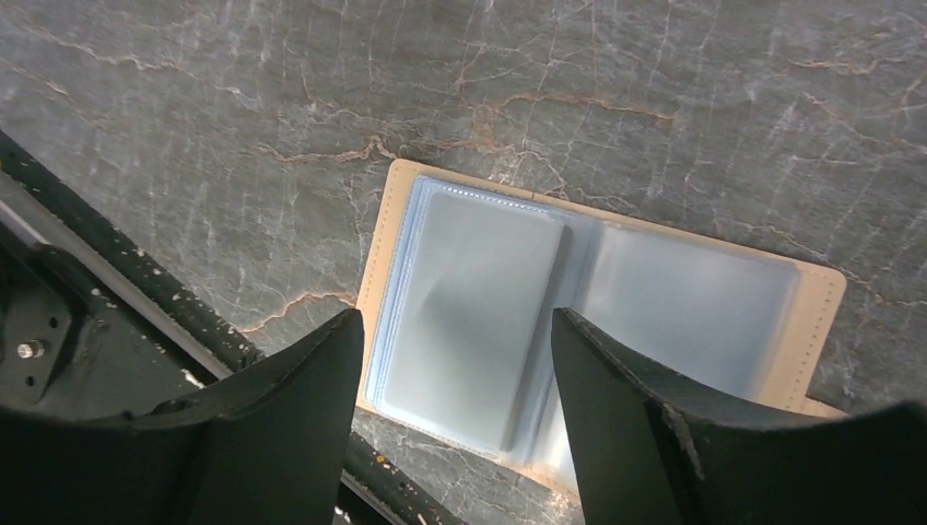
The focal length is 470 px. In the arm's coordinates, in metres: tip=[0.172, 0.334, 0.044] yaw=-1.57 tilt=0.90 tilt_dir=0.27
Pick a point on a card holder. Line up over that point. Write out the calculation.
Card holder: pixel (493, 254)
Going straight down, the gripper lands at: (481, 308)
Gap right in the image: about 0.005 m
Gap up in the image: about 0.020 m
Image right, in the arm's axes = (cos(yaw), sin(yaw)) = (cos(-1.57), sin(-1.57)) = (0.001, -1.000)
Image up, in the arm's axes = (-sin(yaw), cos(yaw)) = (1.000, 0.001)
Move = gap right * image right + gap up * image up = 0.005 * (0.001, -1.000) + 0.020 * (1.000, 0.001) = (0.020, -0.005) m
New position = tip + move = (0.172, 0.334) + (0.020, -0.005) = (0.192, 0.329) m
Distance to move = sqrt(0.020^2 + (-0.005)^2) = 0.021 m
Lined up before moving (within 0.02 m)? 0.021 >= 0.02, so no
